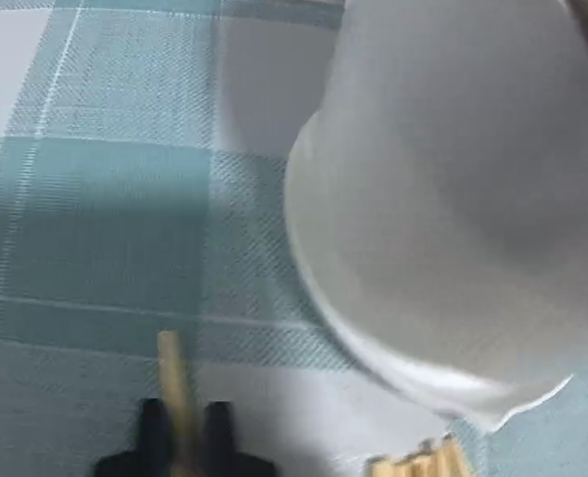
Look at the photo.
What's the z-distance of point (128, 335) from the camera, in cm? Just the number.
12.2
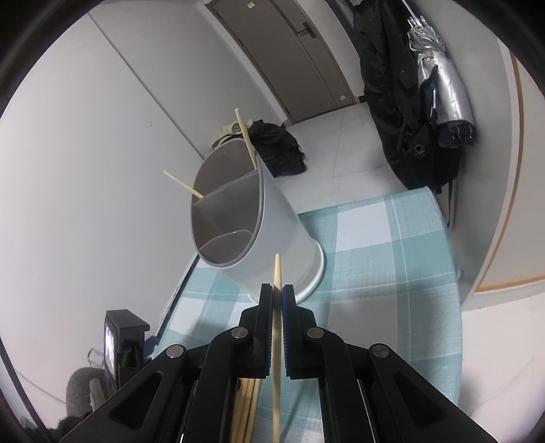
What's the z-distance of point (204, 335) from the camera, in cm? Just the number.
28.0
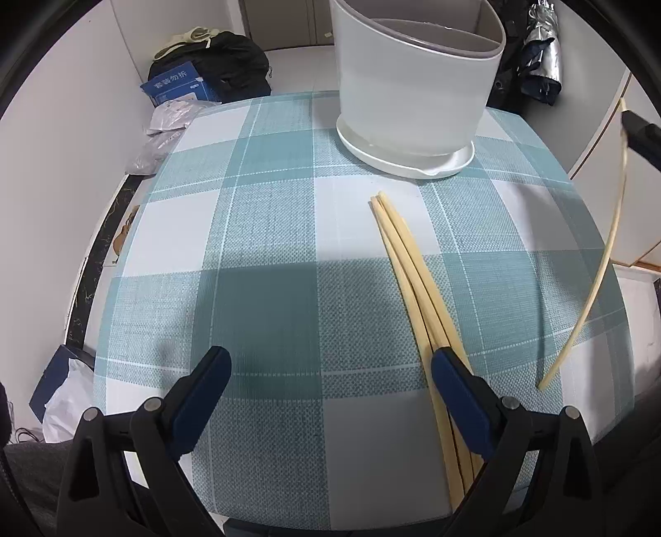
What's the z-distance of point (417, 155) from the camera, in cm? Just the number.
15.0
